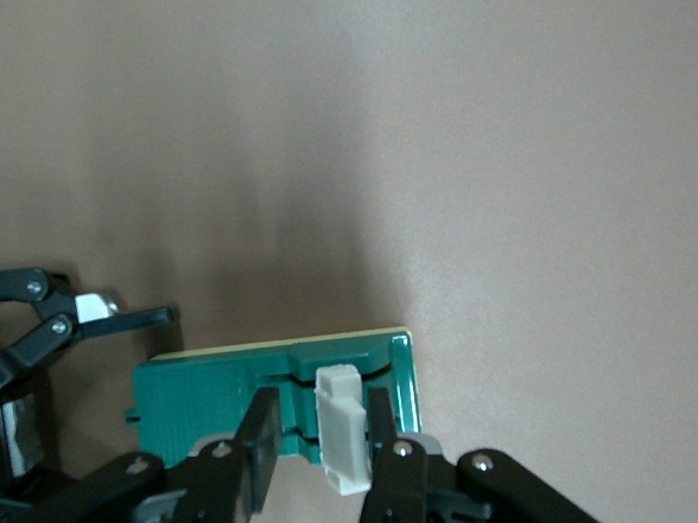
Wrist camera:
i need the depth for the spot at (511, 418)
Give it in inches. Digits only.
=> 9
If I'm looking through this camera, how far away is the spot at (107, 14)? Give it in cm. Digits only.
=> 22
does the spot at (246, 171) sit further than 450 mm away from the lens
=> no
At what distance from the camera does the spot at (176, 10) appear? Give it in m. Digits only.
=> 0.22
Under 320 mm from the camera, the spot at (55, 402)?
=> yes
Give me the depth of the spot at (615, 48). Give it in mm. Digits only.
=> 220
